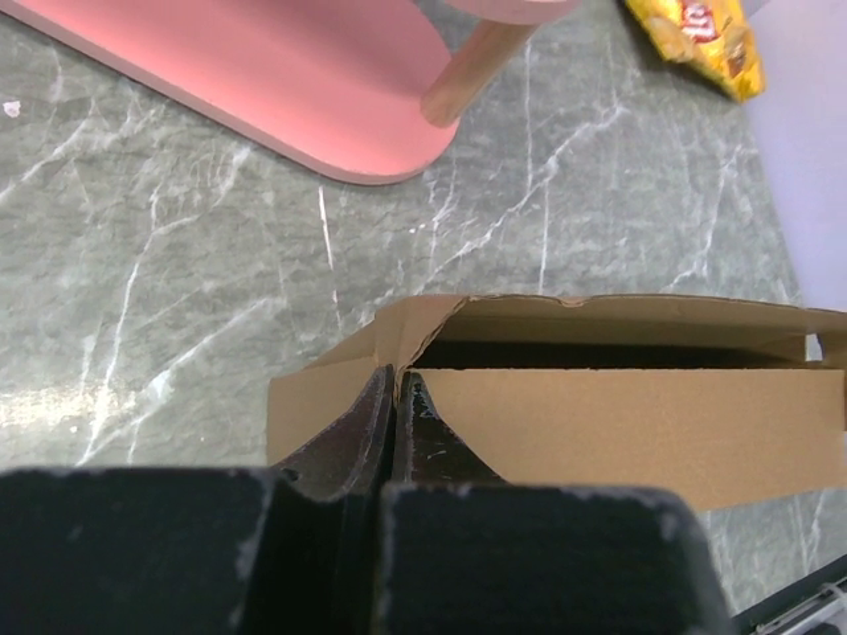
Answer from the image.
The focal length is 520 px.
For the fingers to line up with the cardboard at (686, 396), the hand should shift 4.5 inches right.
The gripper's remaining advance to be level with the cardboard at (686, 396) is 1.2 inches.
